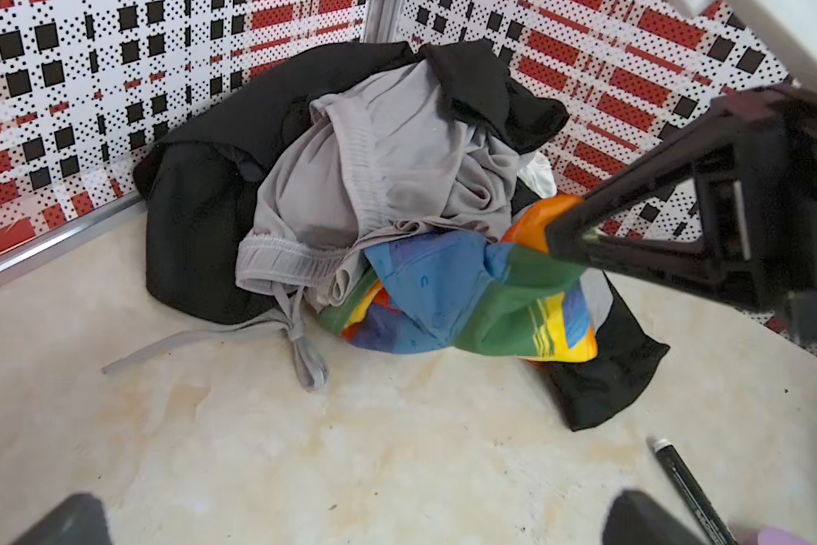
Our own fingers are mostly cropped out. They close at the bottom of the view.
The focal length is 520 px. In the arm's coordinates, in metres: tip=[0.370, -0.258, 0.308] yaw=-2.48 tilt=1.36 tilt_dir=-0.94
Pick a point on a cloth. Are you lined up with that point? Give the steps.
Cloth: pixel (202, 171)
Spot straight below the gripper: below the image
Error right in the image ~ -0.115 m
Error up in the image ~ 0.372 m
Image right, in the arm's axes = (cos(yaw), sin(yaw)) = (cos(-2.48), sin(-2.48)) = (-0.789, -0.614)
Image up, in the arm's axes = (-sin(yaw), cos(yaw)) = (0.614, -0.789)
Move = error right * image right + error up * image up = -0.115 * (-0.789, -0.614) + 0.372 * (0.614, -0.789) = (0.319, -0.223) m
Target = tip + move = (0.370, -0.258) + (0.319, -0.223) = (0.689, -0.481) m
Distance to move = sqrt(0.319**2 + (-0.223)**2) = 0.389 m
Lined up (within 0.02 m)? 0.389 >= 0.02, so no
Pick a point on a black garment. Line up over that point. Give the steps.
Black garment: pixel (593, 387)
Spot straight below the gripper: below the image
Error right in the image ~ 0.254 m
Error up in the image ~ 0.233 m
Image right, in the arm's axes = (cos(yaw), sin(yaw)) = (cos(-2.48), sin(-2.48)) = (-0.789, -0.614)
Image up, in the arm's axes = (-sin(yaw), cos(yaw)) = (0.614, -0.789)
Move = error right * image right + error up * image up = 0.254 * (-0.789, -0.614) + 0.233 * (0.614, -0.789) = (-0.057, -0.340) m
Target = tip + move = (0.370, -0.258) + (-0.057, -0.340) = (0.313, -0.598) m
Distance to move = sqrt((-0.057)**2 + (-0.340)**2) = 0.345 m
Lined up before moving (within 0.02 m)? 0.345 >= 0.02, so no
